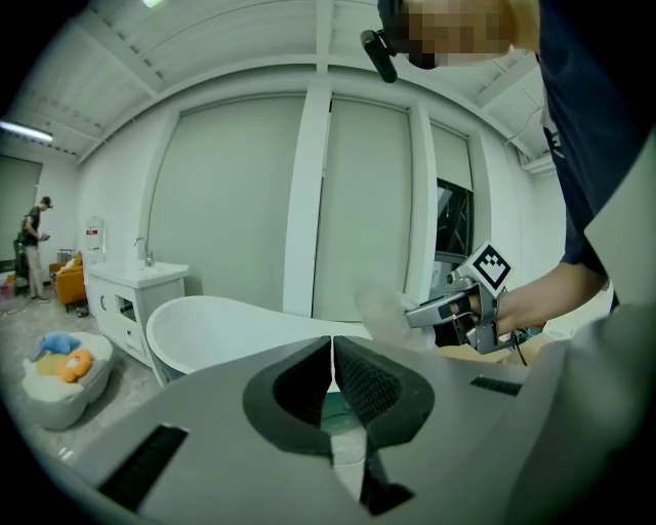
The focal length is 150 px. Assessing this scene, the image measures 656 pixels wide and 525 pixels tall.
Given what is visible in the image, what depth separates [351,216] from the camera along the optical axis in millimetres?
1144

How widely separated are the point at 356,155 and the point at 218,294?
63.56 inches

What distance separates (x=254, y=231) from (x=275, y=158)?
61.3 cm

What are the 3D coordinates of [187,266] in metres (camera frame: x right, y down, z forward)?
(-1.124, 0.036, 0.972)

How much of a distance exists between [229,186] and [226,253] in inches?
21.81

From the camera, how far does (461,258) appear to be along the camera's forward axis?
132.5 centimetres

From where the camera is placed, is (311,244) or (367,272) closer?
(311,244)

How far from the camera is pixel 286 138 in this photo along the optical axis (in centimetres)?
106.3

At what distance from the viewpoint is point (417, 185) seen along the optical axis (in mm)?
1099

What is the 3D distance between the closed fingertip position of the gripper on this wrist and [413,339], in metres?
0.154

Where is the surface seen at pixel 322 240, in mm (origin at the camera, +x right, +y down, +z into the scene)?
(-51, -157, 1142)

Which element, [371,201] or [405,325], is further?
[371,201]

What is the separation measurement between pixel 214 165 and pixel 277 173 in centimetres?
59.9

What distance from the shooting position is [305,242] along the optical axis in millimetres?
1010

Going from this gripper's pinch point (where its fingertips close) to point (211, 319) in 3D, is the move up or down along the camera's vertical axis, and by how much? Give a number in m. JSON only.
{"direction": "down", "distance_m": 0.316}

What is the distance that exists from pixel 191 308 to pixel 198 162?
1.257 m

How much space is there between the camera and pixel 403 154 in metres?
1.129

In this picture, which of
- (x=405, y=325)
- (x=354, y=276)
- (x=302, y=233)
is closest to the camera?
(x=405, y=325)

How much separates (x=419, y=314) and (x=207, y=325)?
1127 mm

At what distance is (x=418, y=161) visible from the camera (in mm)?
1063

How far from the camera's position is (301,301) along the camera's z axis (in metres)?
1.040

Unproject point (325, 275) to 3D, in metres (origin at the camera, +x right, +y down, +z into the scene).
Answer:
(-0.028, 0.104, 1.163)

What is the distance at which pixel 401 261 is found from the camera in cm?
119.5

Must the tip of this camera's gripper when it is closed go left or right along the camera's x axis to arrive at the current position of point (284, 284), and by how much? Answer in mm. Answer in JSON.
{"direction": "left", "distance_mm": 312}

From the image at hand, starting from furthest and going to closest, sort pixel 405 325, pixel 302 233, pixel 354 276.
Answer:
pixel 354 276 > pixel 302 233 > pixel 405 325

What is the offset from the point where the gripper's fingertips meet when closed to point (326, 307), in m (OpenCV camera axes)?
(-0.029, 0.304, 1.073)
